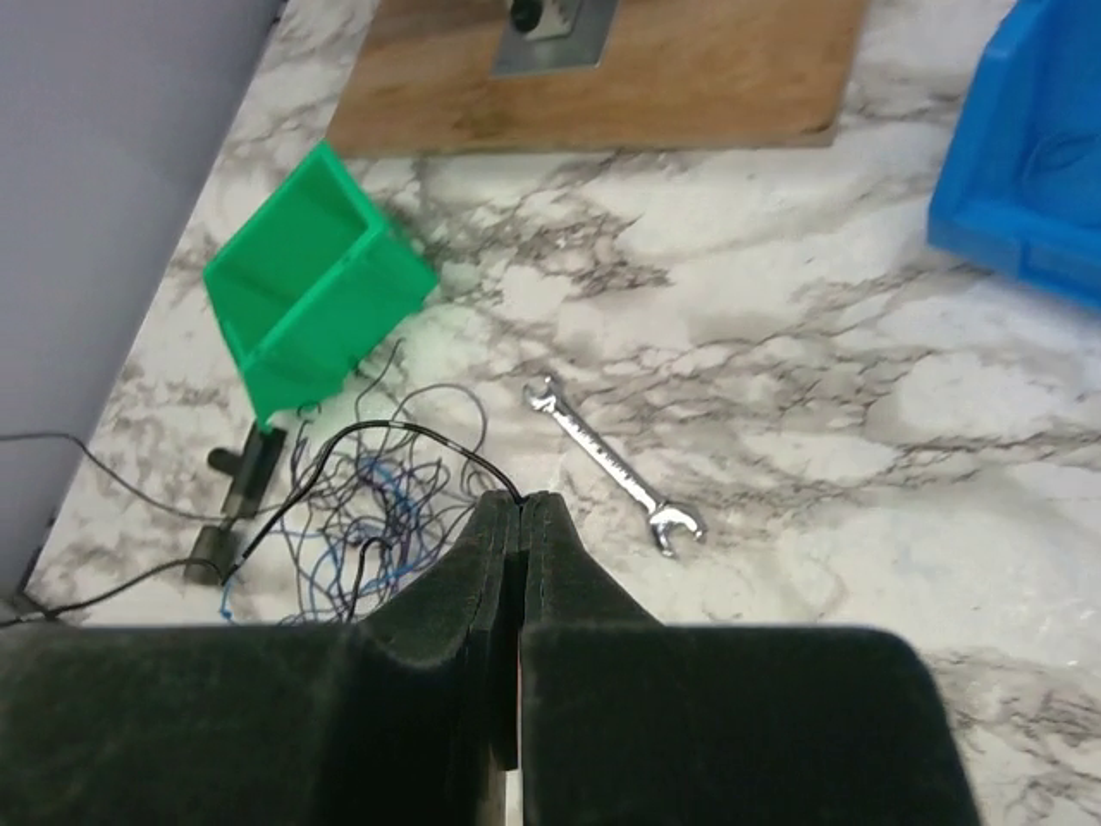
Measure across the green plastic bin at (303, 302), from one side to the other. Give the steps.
Physical size: about 13.1 cm
Edge pixels: (239, 233), (363, 354)
Size in pixels = sqrt((363 - 239)^2 + (354 - 233)^2) = 173 px
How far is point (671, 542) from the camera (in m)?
0.367
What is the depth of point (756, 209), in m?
0.404
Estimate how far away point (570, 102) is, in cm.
48.2
